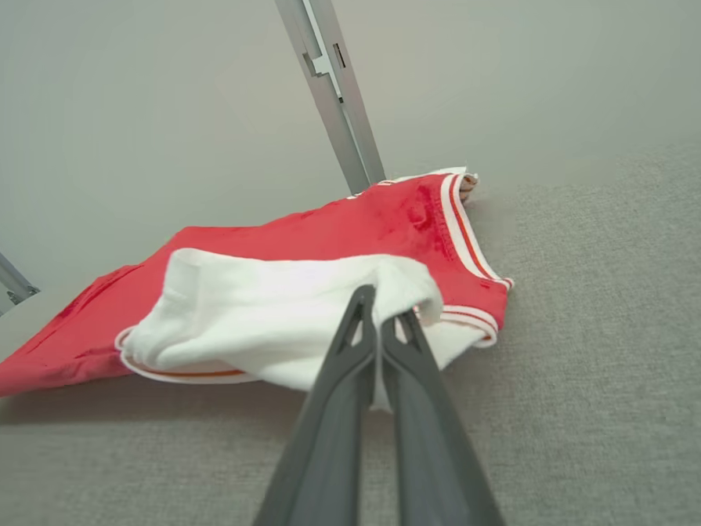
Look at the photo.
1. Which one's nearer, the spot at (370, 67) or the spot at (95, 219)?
spot at (370, 67)
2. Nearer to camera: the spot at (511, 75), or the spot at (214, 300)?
spot at (214, 300)
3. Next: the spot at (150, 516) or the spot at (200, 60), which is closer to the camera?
spot at (150, 516)
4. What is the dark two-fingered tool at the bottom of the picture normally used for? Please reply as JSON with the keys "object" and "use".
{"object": "gripper", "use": "grasping and holding things"}
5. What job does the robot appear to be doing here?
Handling or folding clothes
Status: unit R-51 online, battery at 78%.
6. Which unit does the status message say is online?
The status message says unit R-51 is online.
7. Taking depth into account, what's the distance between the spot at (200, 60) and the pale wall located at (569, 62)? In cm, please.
57.1
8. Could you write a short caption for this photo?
A dark gripper pinches white fabric beside red cloth with striped trim on a grey surface.
